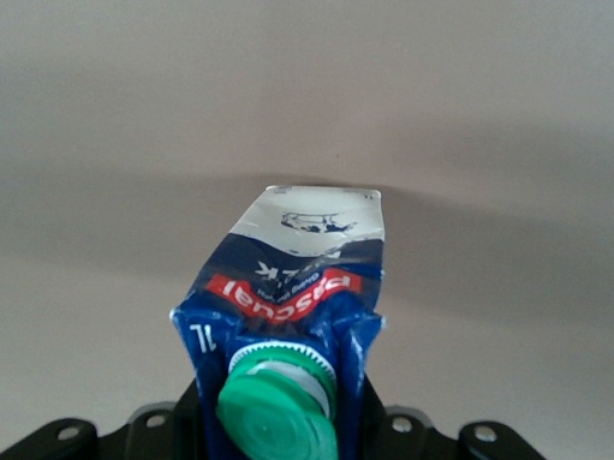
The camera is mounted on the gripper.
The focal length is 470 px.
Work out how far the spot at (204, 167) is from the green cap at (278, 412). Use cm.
My estimate is 26.0cm.
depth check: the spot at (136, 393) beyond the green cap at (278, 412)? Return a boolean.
true
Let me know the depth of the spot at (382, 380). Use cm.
That's 41.1cm.
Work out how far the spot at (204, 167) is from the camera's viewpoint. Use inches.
Around 13.5in.
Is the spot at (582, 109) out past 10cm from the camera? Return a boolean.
true
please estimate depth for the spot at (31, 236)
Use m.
Somewhere near 0.382m.
